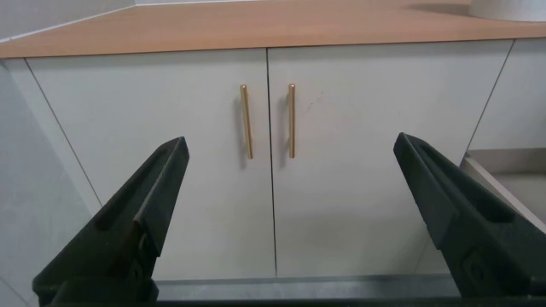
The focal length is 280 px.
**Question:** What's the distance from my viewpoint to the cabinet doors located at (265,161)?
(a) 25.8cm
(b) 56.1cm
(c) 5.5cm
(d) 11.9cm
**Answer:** b

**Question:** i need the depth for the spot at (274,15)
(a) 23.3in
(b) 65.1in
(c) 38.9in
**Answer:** a

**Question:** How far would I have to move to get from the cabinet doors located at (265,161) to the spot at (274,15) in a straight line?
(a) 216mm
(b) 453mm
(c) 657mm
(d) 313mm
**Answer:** d

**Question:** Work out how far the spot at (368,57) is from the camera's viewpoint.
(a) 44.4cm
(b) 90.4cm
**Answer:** a

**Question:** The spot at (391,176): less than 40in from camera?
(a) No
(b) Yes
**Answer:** b

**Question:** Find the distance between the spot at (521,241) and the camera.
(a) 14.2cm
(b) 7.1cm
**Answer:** b

